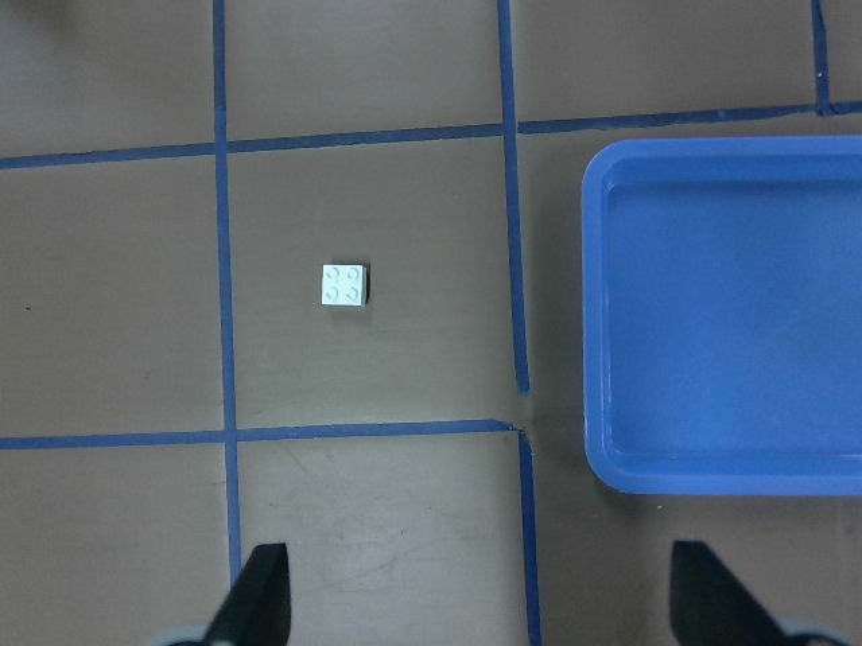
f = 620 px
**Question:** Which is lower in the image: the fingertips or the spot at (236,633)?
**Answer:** The spot at (236,633) is lower in the image.

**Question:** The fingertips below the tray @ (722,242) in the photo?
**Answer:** Yes.

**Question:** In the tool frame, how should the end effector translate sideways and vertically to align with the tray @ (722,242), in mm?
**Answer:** The gripper should go 214mm right and 87mm up.

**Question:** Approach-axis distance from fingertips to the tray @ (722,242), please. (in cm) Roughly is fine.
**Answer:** Around 34cm to go.

